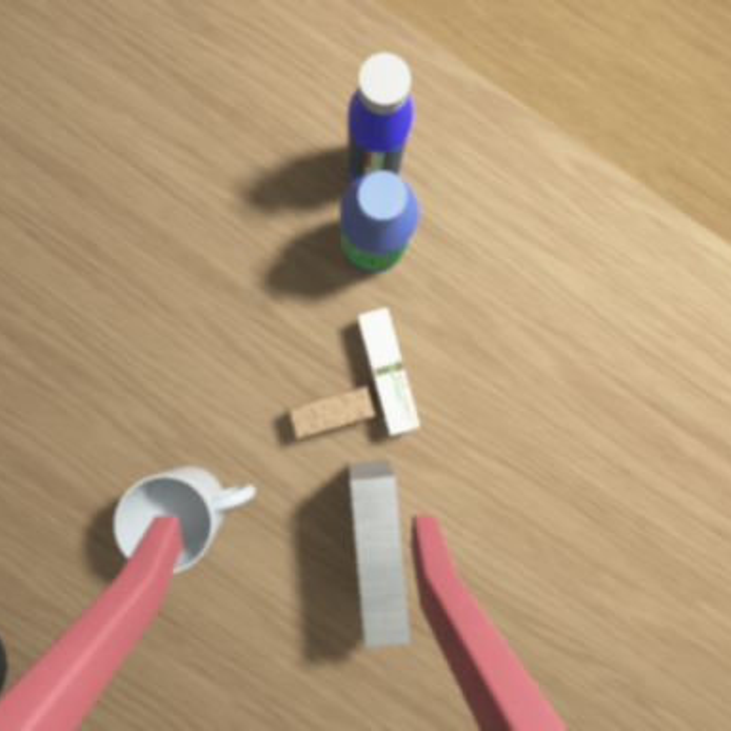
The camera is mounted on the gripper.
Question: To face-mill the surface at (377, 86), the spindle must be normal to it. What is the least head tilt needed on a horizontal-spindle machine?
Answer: 89 deg

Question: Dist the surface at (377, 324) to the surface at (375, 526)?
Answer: 15 cm

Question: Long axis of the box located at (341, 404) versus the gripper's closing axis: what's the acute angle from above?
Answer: 16 deg

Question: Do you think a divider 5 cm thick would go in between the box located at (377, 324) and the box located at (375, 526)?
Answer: no

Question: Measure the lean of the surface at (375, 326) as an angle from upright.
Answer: 90 deg

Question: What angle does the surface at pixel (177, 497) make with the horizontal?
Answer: 0 deg

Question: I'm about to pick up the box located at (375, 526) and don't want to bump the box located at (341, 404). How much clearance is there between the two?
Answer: 3 cm

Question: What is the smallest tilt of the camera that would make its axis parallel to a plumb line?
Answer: 2 deg

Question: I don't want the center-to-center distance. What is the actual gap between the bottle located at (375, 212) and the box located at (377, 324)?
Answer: 3 cm

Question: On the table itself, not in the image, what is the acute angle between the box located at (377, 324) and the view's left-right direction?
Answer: 75 deg

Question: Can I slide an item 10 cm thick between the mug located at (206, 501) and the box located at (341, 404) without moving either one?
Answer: no

